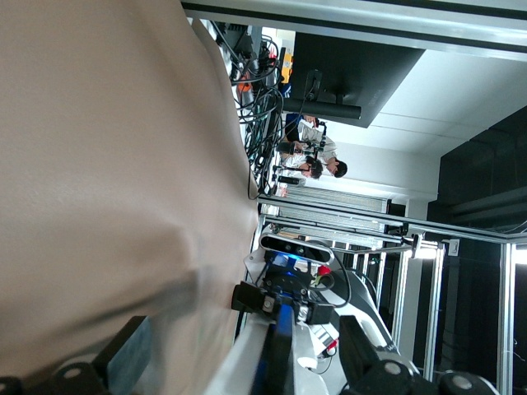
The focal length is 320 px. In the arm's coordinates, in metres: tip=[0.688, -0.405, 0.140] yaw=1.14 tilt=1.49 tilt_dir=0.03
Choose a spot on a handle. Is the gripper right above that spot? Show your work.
Handle: at (285, 346)
Where the gripper would land: left of the picture
Error right in the picture ≈ -0.013 m (measured in the arm's xy plane; from this camera angle, the point appears right of the landing spot)
Error up in the picture ≈ -0.094 m
Picture right, in the arm's axes = (cos(yaw), sin(yaw)) = (cos(1.14), sin(1.14)) = (0.418, 0.909)
Picture up, in the arm's axes = (-sin(yaw), cos(yaw)) = (-0.909, 0.418)
Move = error right * picture right + error up * picture up = -0.013 * (0.418, 0.909) + (-0.094) * (-0.909, 0.418) = (0.080, -0.051) m
Goal = tip + move = (0.688, -0.405) + (0.080, -0.051) = (0.768, -0.456) m
Distance to move = sqrt(0.080^2 + (-0.051)^2) = 0.095 m
Lined up (within 0.02 m)? 0.095 >= 0.02, so no
